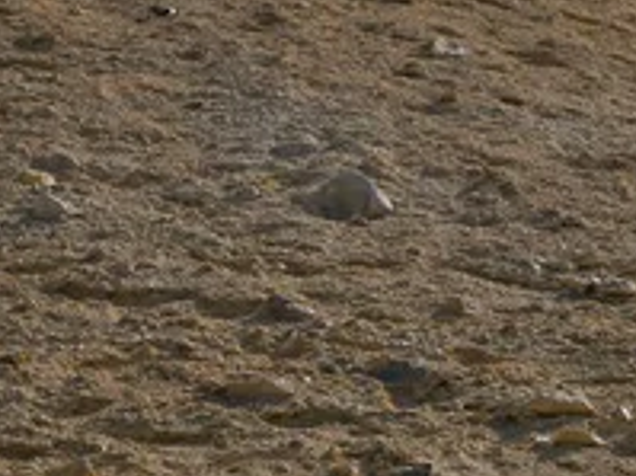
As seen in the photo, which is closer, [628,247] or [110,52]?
[628,247]

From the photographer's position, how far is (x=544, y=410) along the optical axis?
459cm

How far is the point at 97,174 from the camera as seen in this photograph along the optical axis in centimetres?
577

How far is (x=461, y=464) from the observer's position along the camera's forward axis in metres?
4.34

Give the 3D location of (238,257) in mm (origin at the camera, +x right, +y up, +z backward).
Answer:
(-160, -38, -5341)

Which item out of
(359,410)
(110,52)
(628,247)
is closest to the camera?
(359,410)

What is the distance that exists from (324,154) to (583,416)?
5.21ft

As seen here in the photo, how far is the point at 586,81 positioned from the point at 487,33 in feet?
1.42

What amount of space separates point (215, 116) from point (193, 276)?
3.67 ft

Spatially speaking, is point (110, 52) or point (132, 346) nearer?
point (132, 346)

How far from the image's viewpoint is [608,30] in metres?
7.59

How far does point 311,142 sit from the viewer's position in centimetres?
612

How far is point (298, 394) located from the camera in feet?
15.2

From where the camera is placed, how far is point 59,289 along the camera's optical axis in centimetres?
509

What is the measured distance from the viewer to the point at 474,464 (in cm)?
434

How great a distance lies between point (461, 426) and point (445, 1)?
323cm

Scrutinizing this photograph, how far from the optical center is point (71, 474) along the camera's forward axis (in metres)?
4.21

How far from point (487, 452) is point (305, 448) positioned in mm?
302

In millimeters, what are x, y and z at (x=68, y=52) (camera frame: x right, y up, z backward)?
(-625, 466, -6658)

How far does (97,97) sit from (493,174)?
3.22 ft

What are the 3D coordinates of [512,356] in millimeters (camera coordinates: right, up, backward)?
(355, -216, -4891)

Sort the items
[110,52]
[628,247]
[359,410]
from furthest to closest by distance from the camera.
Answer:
[110,52] → [628,247] → [359,410]
